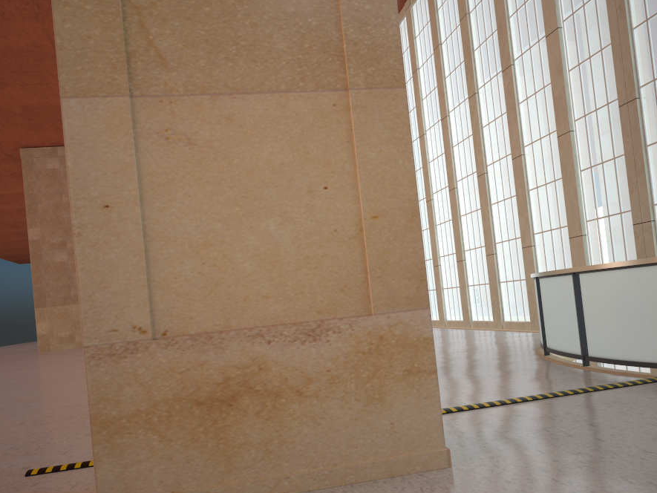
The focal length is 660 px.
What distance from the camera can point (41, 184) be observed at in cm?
5683

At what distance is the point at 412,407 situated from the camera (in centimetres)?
588

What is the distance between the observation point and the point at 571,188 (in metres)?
22.0

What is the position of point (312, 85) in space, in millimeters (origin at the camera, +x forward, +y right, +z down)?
(6039, -140, -1460)

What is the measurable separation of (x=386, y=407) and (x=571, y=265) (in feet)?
60.7

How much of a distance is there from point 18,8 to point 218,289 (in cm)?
3276

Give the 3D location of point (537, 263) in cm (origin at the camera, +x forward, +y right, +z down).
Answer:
(2477, 792, 64)

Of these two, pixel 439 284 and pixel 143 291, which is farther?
pixel 439 284

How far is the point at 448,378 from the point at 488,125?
59.8 feet

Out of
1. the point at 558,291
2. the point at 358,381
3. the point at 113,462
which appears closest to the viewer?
the point at 113,462

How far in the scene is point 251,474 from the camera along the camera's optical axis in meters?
5.54

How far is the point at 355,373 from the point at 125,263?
7.20 feet

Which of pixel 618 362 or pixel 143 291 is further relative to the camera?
pixel 618 362

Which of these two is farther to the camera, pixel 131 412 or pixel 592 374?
pixel 592 374

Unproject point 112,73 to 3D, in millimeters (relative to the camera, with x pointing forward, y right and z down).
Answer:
(5663, -1821, -1458)

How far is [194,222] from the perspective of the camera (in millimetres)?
5696

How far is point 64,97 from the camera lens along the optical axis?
18.3 ft

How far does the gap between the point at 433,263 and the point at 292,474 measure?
98.6 ft

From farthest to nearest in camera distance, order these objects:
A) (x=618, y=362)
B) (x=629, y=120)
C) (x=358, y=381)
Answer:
(x=629, y=120) > (x=618, y=362) > (x=358, y=381)

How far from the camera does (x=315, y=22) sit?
611cm

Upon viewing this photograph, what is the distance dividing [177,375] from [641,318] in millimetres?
7398

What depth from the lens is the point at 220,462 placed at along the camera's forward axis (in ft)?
18.0

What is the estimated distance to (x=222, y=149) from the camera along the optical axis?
5.81 m
